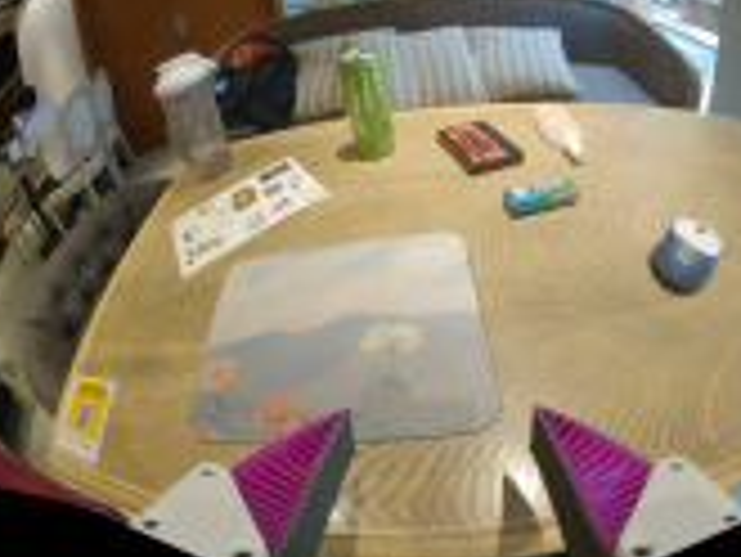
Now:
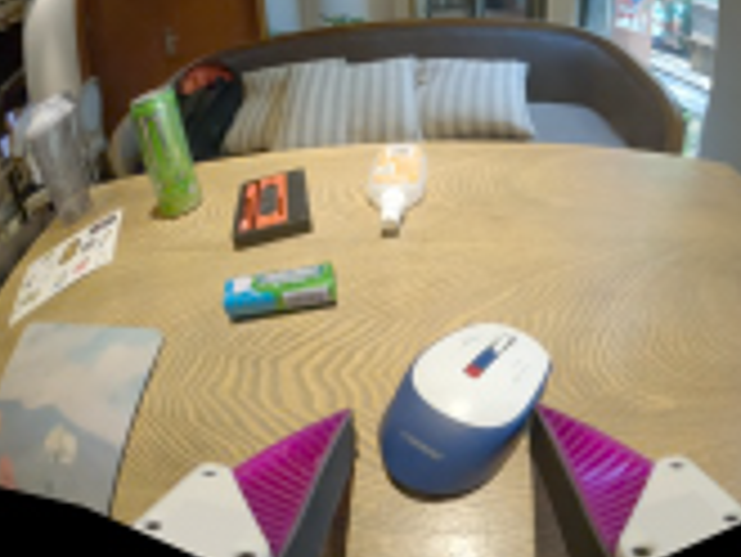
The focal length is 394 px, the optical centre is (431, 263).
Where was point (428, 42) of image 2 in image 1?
[471, 12]
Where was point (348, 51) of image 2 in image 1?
[397, 21]
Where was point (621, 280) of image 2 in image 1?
[709, 188]
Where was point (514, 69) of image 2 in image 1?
[552, 36]
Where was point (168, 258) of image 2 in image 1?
[405, 187]
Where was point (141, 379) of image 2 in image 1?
[464, 264]
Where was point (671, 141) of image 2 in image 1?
[691, 98]
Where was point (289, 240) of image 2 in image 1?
[511, 168]
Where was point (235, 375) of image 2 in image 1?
[542, 246]
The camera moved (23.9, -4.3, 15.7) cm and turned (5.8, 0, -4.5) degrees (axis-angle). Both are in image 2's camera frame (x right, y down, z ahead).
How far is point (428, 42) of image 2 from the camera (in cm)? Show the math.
In image 1: (471, 12)
Lens distortion: too large to triangulate
Depth by eye ≈ 122.1 cm
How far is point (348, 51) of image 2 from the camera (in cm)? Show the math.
In image 1: (397, 21)
Lens distortion: too large to triangulate
Depth by eye ≈ 126.0 cm
